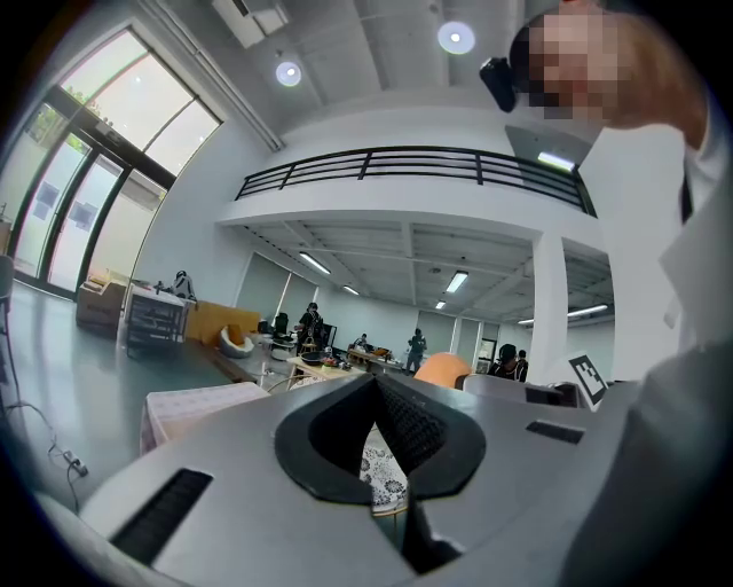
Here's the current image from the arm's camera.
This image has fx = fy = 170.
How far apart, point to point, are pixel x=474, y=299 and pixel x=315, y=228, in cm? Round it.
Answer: Approx. 431 cm.
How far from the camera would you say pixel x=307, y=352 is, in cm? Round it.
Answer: Approx. 228 cm.
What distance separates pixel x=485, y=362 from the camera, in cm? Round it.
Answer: Approx. 502 cm.
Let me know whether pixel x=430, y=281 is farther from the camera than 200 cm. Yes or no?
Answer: Yes.
